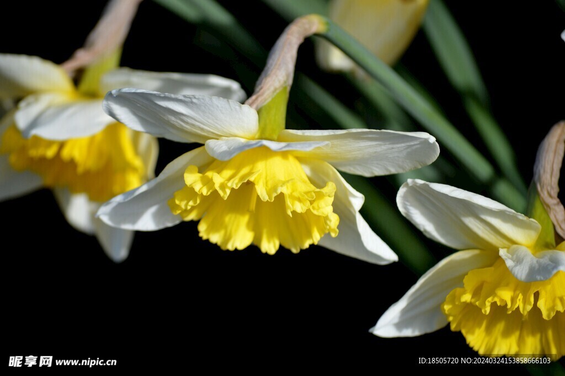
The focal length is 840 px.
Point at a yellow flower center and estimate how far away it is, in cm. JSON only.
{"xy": [256, 202], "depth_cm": 23.3}
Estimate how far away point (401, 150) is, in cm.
21.1
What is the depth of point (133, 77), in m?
0.256
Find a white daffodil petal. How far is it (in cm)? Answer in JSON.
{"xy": [369, 149], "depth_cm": 21.5}
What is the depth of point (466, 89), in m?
0.288
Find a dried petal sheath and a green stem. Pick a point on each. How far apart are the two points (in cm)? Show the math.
Dried petal sheath: at (283, 60), depth ≈ 21.6 cm
Green stem: at (425, 115), depth ≈ 23.2 cm
Difference across the image ≈ 4.1 cm
Depth difference = 23.2 − 21.6 = 1.6 cm
Distance = √(difference across the image² + depth difference²) = √(4.1² + 1.6²) = 4.4 cm
